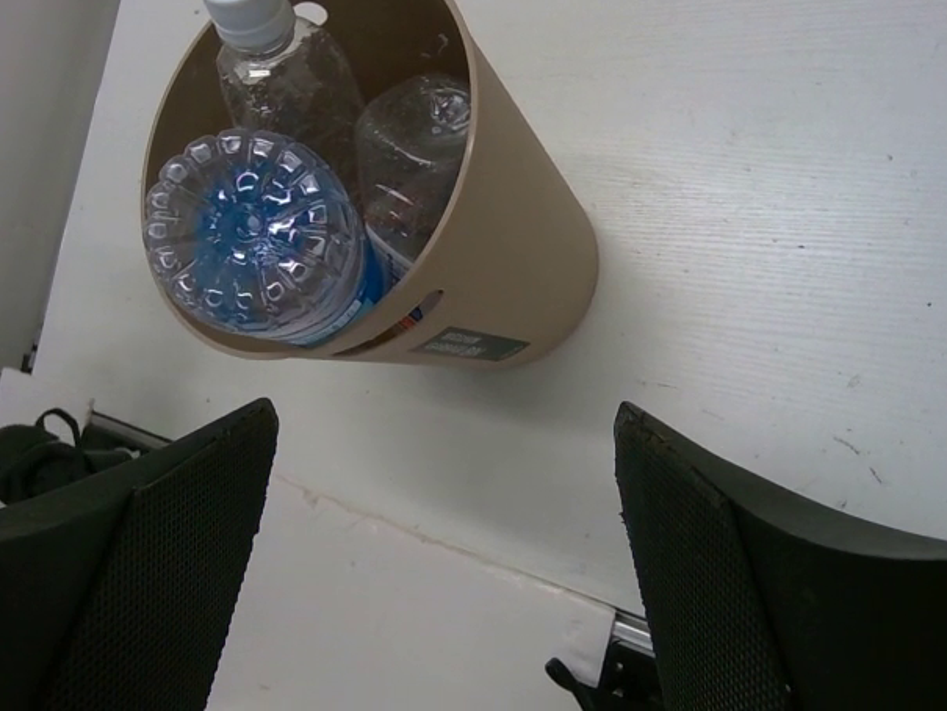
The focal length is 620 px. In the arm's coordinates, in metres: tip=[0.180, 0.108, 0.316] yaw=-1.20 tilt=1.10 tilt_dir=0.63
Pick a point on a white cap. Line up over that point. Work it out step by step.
White cap: pixel (248, 7)
Going straight down, the gripper lands at: (663, 430)
Error right in the image: about -0.098 m
Error up in the image: about 0.156 m
Image right, in the arm's axes = (cos(yaw), sin(yaw)) = (cos(-1.20), sin(-1.20)) = (0.362, -0.932)
Image up, in the arm's axes = (-sin(yaw), cos(yaw)) = (0.932, 0.362)
Move = error right * image right + error up * image up = -0.098 * (0.362, -0.932) + 0.156 * (0.932, 0.362) = (0.110, 0.148) m
Goal = tip + move = (0.180, 0.108) + (0.110, 0.148) = (0.290, 0.256) m
Length of the move = sqrt(0.110^2 + 0.148^2) = 0.184 m
Lined up to begin with (within 0.02 m)? 0.184 >= 0.02, so no
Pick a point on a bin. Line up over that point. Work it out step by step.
Bin: pixel (506, 268)
Going straight down, the gripper lands at: (663, 430)
Error right in the image: about -0.043 m
Error up in the image: about 0.077 m
Image right, in the arm's axes = (cos(yaw), sin(yaw)) = (cos(-1.20), sin(-1.20)) = (0.362, -0.932)
Image up, in the arm's axes = (-sin(yaw), cos(yaw)) = (0.932, 0.362)
Move = error right * image right + error up * image up = -0.043 * (0.362, -0.932) + 0.077 * (0.932, 0.362) = (0.056, 0.068) m
Goal = tip + move = (0.180, 0.108) + (0.056, 0.068) = (0.236, 0.176) m
Length of the move = sqrt(0.056^2 + 0.068^2) = 0.088 m
Lined up to begin with (within 0.02 m)? 0.088 >= 0.02, so no
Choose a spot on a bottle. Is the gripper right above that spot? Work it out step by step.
Bottle: pixel (259, 248)
Going straight down, the gripper lands at: (663, 430)
Error right in the image: about -0.064 m
Error up in the image: about 0.050 m
Image right, in the arm's axes = (cos(yaw), sin(yaw)) = (cos(-1.20), sin(-1.20)) = (0.362, -0.932)
Image up, in the arm's axes = (-sin(yaw), cos(yaw)) = (0.932, 0.362)
Move = error right * image right + error up * image up = -0.064 * (0.362, -0.932) + 0.050 * (0.932, 0.362) = (0.023, 0.078) m
Goal = tip + move = (0.180, 0.108) + (0.023, 0.078) = (0.203, 0.186) m
Length of the move = sqrt(0.023^2 + 0.078^2) = 0.081 m
Lined up (within 0.02 m)? 0.081 >= 0.02, so no
